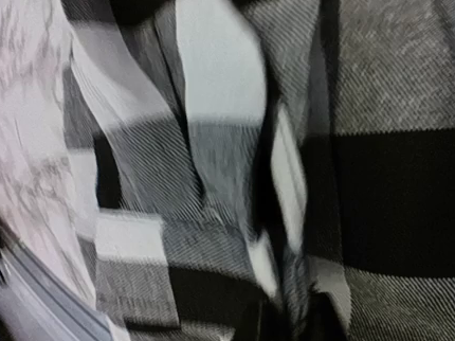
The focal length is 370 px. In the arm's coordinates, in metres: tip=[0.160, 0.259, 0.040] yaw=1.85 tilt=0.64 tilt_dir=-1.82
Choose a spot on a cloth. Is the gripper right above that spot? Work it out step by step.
Cloth: pixel (384, 52)
Going straight down, the gripper lands at: (310, 282)
Error right in the picture ≈ 0.020 m
Error up in the picture ≈ 0.071 m
Picture right, in the arm's axes = (cos(yaw), sin(yaw)) = (cos(1.85), sin(1.85)) = (-0.276, 0.961)
Picture up, in the arm's axes = (-sin(yaw), cos(yaw)) = (-0.961, -0.276)
Move = error right × picture right + error up × picture up = 0.020 × (-0.276, 0.961) + 0.071 × (-0.961, -0.276) = (-0.074, 0.000) m
New position = tip + move = (0.160, 0.259) + (-0.074, 0.000) = (0.086, 0.259) m
Distance to move = √((-0.074)² + 0.000²) = 0.074 m
Lined up (within 0.02 m)? 0.074 ≥ 0.02, so no
